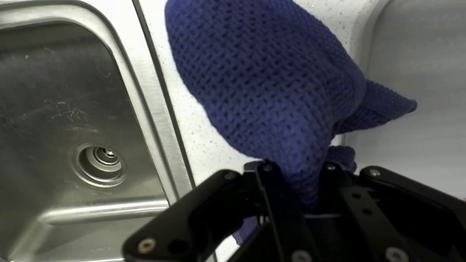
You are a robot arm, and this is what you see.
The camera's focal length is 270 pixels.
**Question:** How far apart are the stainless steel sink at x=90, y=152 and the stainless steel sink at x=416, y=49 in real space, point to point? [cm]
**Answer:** Around 59.0 cm

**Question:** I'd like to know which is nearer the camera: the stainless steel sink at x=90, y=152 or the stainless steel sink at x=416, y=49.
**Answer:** The stainless steel sink at x=416, y=49

